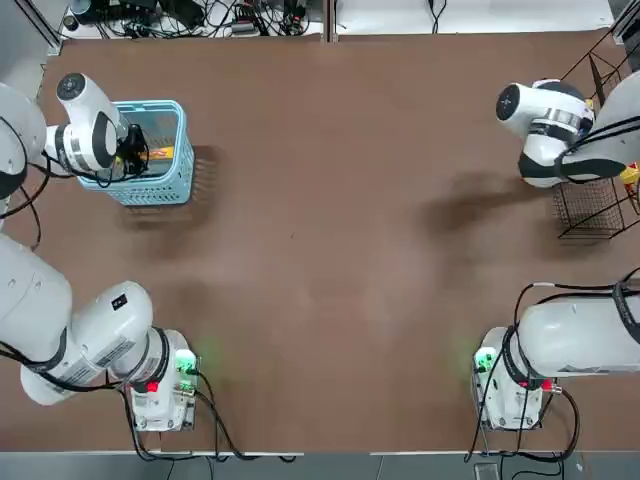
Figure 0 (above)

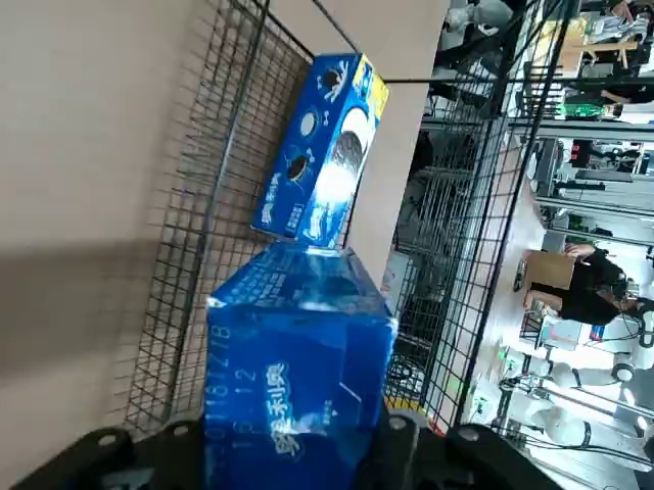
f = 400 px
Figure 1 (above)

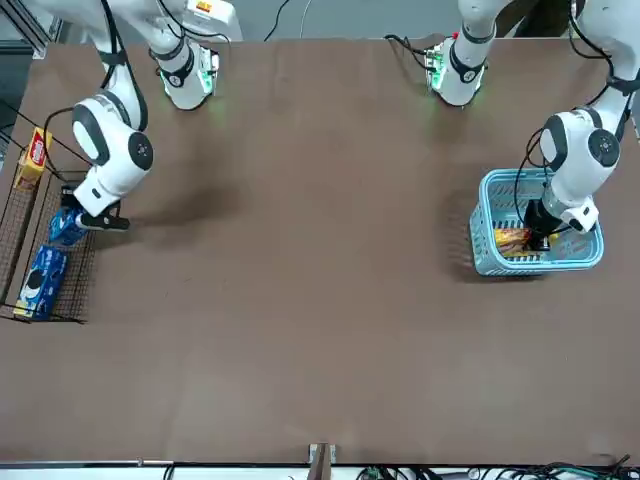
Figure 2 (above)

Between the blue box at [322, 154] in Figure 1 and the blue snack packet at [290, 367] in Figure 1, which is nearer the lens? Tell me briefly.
The nearer one is the blue snack packet.

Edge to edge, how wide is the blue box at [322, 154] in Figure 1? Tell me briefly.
About 7.8 cm across.

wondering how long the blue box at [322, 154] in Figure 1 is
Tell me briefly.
My estimate is 16.8 cm.

